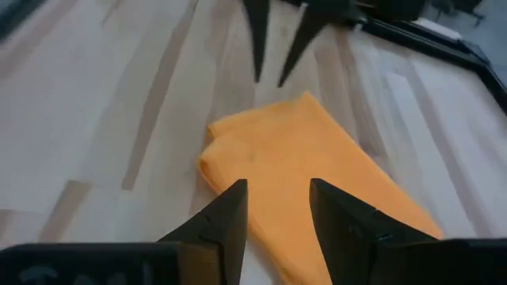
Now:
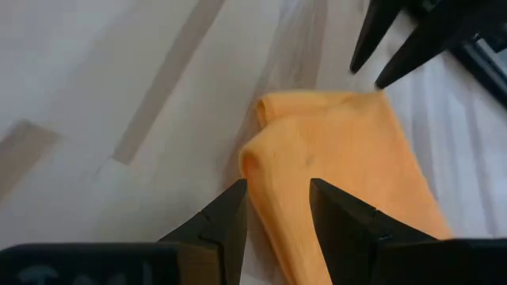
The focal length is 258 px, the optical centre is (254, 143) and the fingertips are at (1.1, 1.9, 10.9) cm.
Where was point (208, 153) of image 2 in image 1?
[181, 169]
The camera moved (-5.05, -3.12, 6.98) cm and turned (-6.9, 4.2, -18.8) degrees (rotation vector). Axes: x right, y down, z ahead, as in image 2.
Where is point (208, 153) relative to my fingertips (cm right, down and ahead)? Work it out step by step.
Match in image 1: (181, 169)
Lens distortion: small
Without the rotation = (181, 169) rotated by (6.9, -4.2, 18.8) degrees = (161, 110)
Parallax in x = 161 - 208 = -47 px
Pixels from centre = 161 - 254 = -93 px
Depth = (focal length · move right - pixels from centre · move ahead) / parallax = (258 · (-5.05) - (-93) · 6.98) / (-47) = (-1302.9 - (-649.14)) / (-47) = -653.76 / (-47) = 13.9 cm
Right of the camera = (x - centre x) · depth / focal length = (208 - 254) · 13.9 / 258 = -2.5 cm
Down from the camera = (y - centre y) · depth / focal length = (153 - 143) · 13.9 / 258 = 0.5 cm
From the fingertips = (right, down, depth) - fingertips = (-2.5, 0.5, 13.9) - (1.1, 1.9, 10.9) = (-3.6, -1.4, 3.0) cm
Between the fingers? no
